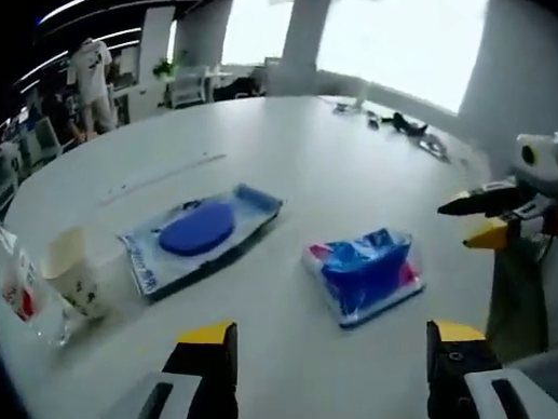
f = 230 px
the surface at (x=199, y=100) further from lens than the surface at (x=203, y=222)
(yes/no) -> yes
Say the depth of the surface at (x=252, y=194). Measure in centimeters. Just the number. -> 34
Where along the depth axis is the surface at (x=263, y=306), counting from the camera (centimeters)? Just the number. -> 22
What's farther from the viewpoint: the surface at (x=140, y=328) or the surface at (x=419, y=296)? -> surface at (x=419, y=296)
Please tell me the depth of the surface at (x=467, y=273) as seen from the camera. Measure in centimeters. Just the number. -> 25
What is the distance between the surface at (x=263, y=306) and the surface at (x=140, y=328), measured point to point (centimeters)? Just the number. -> 14
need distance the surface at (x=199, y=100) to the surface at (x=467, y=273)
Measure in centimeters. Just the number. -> 343
